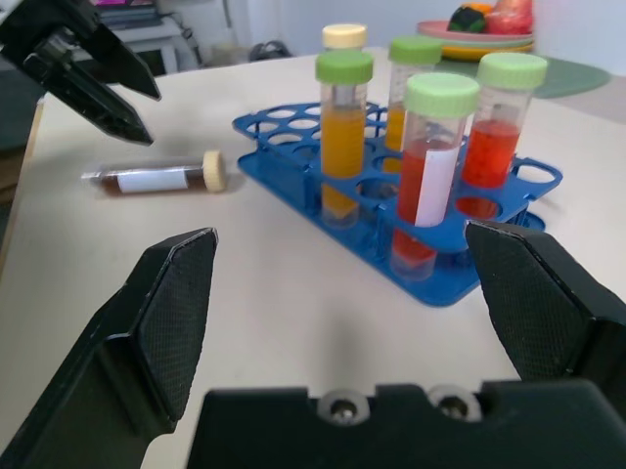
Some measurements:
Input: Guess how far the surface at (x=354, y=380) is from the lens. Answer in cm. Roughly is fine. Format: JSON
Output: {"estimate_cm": 18}
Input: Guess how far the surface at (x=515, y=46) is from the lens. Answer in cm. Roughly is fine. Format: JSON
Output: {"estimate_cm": 60}
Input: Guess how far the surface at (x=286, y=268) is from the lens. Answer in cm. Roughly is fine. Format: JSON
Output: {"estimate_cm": 25}
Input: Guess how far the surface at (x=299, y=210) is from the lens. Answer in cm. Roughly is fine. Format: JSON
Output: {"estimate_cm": 29}
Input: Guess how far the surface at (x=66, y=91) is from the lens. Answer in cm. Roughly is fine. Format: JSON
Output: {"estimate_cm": 25}
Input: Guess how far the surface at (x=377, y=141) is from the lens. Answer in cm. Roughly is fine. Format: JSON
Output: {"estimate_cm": 29}
